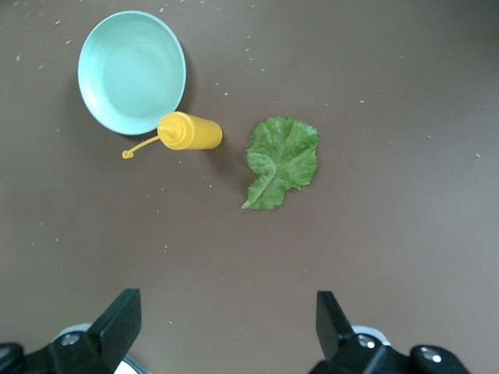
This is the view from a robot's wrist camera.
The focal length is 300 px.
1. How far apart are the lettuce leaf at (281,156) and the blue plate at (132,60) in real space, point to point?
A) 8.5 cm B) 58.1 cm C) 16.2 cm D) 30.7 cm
D
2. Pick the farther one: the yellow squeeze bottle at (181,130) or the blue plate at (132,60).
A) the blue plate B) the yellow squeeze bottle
A
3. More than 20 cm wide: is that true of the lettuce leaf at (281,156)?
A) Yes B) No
B
